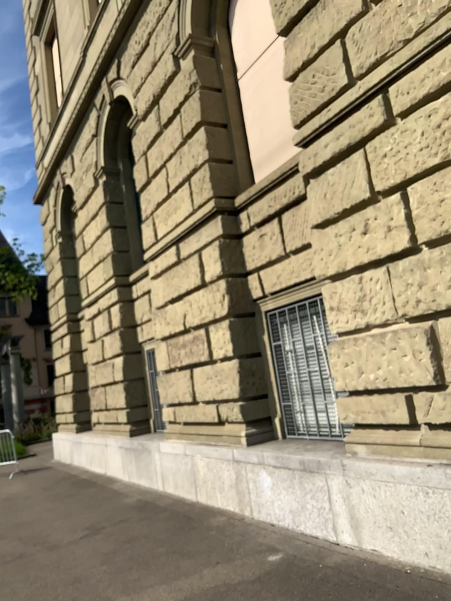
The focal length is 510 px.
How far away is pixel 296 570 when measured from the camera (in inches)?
155

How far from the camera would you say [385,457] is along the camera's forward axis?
3.98 meters

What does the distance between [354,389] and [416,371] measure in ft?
2.18

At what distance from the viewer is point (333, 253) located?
4.48 meters

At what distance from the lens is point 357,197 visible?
4.23m

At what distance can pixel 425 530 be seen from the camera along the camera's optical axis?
3.47 m

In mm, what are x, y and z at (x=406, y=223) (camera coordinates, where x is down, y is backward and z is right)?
(-532, -3797, 1362)

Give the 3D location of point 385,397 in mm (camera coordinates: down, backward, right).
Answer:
(811, -4004, 1269)

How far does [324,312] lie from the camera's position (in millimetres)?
4641

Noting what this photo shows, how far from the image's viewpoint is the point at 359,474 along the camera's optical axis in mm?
4160

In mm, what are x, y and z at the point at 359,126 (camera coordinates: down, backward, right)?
(-1392, -4219, 1123)

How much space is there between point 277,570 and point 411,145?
11.2ft

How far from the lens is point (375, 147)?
4.05 metres

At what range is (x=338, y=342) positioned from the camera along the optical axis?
449cm
